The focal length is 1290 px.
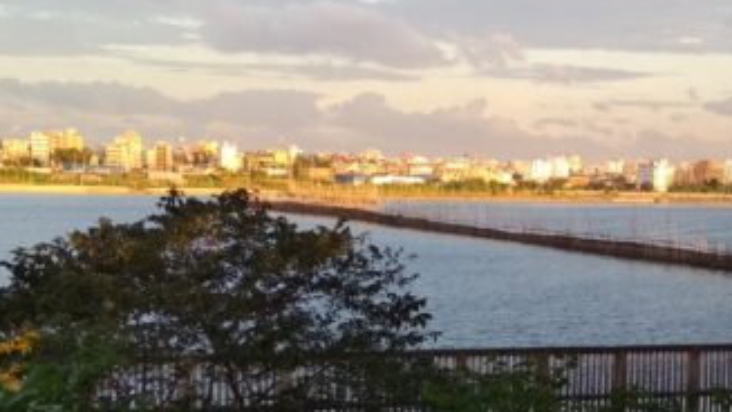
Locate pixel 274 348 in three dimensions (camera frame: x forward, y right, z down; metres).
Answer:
(11.34, -0.79, 1.24)

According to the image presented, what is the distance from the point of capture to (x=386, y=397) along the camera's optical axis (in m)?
11.3

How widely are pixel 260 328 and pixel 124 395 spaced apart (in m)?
1.45

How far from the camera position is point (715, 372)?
675 inches

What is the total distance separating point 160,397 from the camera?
11.1m

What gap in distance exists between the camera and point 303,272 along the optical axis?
11.9m

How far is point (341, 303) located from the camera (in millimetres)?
12088

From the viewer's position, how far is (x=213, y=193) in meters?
14.0

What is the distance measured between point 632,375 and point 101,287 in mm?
7562

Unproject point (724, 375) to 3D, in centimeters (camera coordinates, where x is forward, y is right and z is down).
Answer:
(1716, 491, 231)

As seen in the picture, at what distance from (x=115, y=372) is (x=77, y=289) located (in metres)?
1.92

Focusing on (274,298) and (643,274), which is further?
(643,274)

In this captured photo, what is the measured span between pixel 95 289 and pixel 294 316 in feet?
5.80

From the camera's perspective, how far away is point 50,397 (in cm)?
184

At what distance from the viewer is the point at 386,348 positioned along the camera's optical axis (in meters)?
12.1

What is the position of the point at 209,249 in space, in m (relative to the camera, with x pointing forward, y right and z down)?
(12.17, -1.42, 0.41)

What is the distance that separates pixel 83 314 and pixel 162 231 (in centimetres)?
103

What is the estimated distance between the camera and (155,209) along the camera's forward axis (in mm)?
14014

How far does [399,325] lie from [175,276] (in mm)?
2081

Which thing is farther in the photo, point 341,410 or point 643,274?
point 643,274
